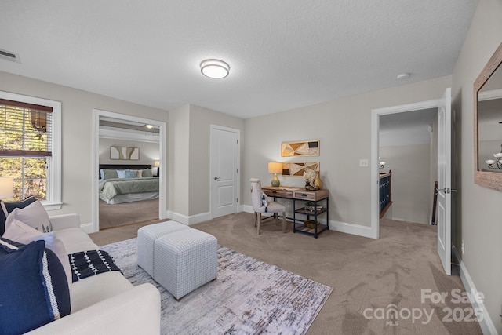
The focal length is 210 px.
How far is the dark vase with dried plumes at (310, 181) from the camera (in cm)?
381.1
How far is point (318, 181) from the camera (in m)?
3.77
